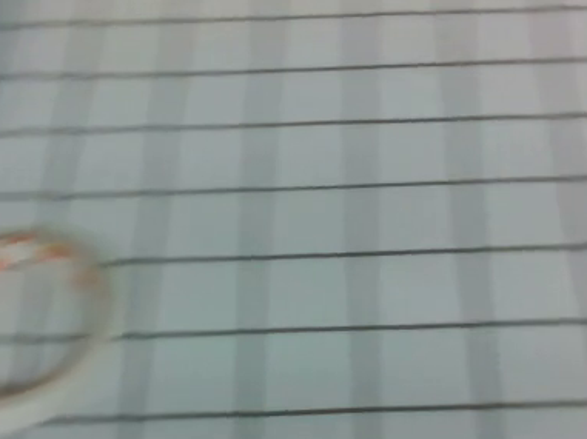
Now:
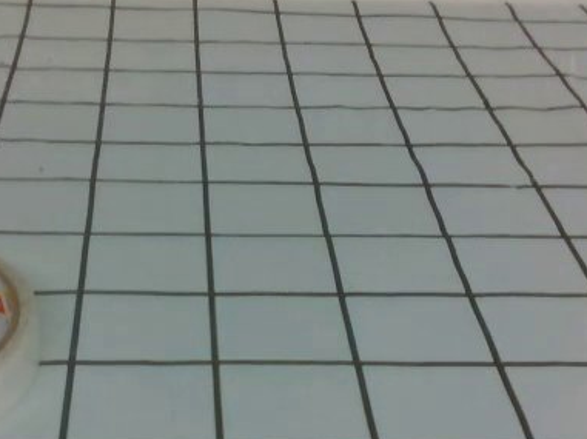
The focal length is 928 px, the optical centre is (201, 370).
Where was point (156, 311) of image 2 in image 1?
[215, 279]
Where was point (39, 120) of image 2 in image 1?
[108, 52]
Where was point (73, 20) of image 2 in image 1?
out of view
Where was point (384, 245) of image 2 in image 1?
[414, 194]
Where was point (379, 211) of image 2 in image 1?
[414, 152]
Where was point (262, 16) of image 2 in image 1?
out of view
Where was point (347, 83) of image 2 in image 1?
out of view
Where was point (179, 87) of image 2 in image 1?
out of view
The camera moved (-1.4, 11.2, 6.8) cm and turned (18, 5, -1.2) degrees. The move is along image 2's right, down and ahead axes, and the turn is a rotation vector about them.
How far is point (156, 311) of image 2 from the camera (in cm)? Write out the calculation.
Same point in image 1: (215, 279)
Lens distortion: small
Without the rotation = (215, 279) rotated by (-18, -5, 1.2) degrees = (132, 574)
Shift in y = 574 - 311 = 263 px
Pixels from centre = 574 - 370 = 204 px
Depth = (focal length * move down - pixels from centre * move ahead) / shift = (928 * 11.2 - 204 * 6.8) / 263 = (10393.6 - 1387.2) / 263 = 9006.4 / 263 = 34.2 cm
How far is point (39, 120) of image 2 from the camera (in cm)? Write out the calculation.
Same point in image 1: (108, 52)
Lens distortion: small
Without the rotation = (108, 52) rotated by (-18, -5, 1.2) degrees = (35, 351)
Shift in y = 351 - 120 = 231 px
Pixels from centre = 351 - 370 = -19 px
Depth = (focal length * move down - pixels from centre * move ahead) / shift = (928 * 11.2 - (-19) * 6.8) / 231 = (10393.6 - (-129.2)) / 231 = 10522.8 / 231 = 45.6 cm
